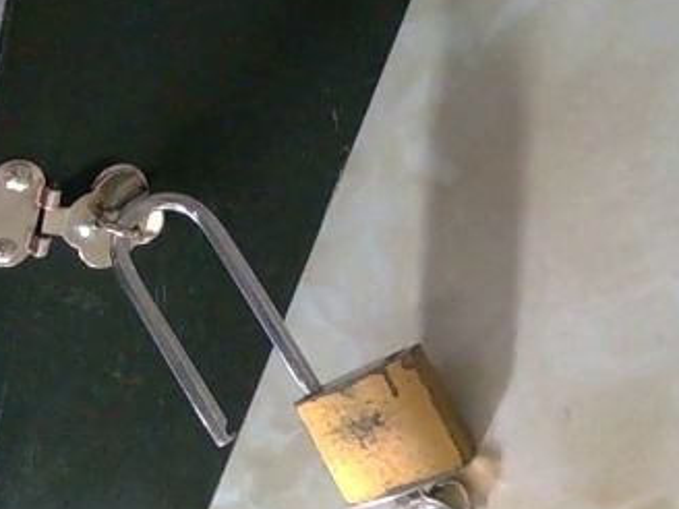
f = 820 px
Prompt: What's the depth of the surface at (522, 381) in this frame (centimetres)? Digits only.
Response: 15.6

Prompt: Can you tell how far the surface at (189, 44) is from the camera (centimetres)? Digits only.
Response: 16.1

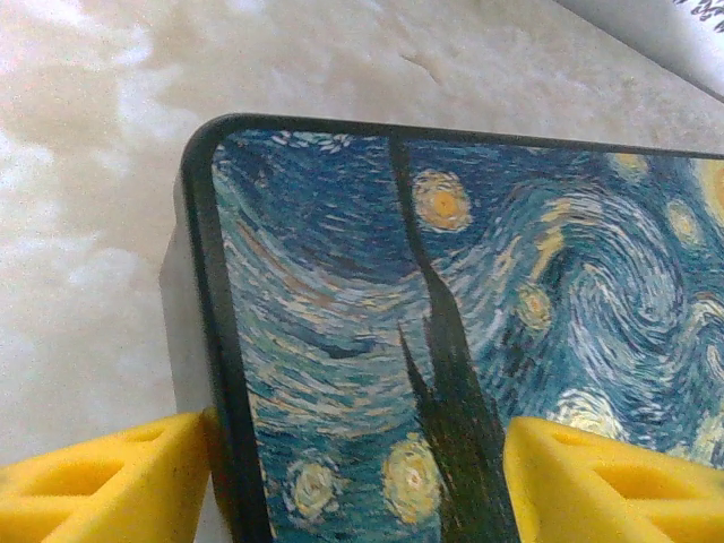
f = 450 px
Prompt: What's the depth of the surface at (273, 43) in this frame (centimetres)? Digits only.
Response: 20.4

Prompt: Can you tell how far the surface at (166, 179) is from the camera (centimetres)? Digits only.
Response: 16.6

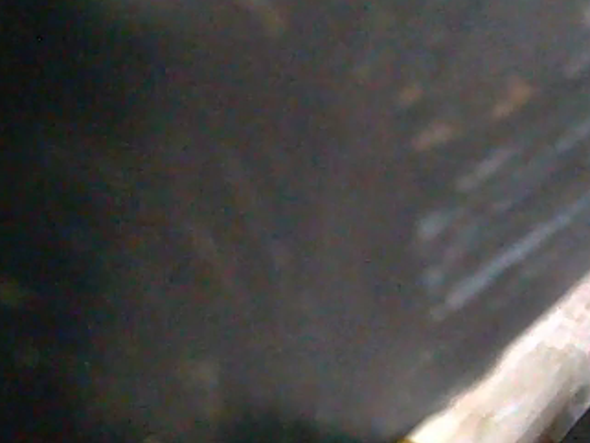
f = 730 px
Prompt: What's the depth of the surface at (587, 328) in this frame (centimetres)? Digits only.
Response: 35.7

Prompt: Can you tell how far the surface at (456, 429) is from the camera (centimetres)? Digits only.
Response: 28.4

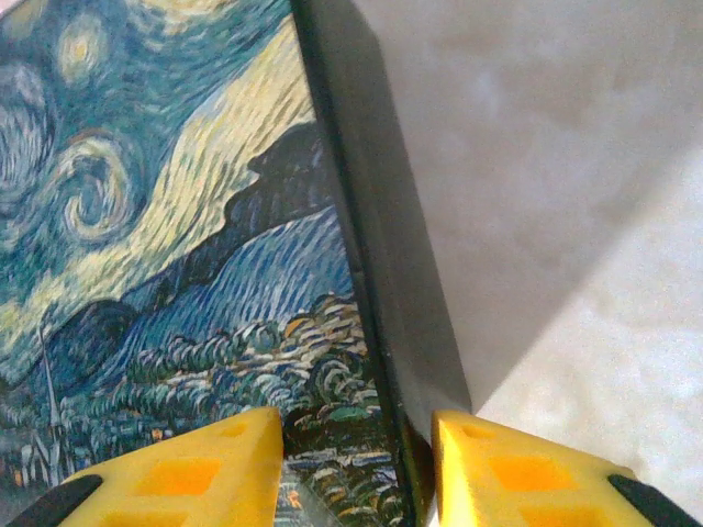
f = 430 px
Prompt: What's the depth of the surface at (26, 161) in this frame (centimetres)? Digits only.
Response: 13.3

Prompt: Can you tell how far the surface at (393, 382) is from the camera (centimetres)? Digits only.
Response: 8.7

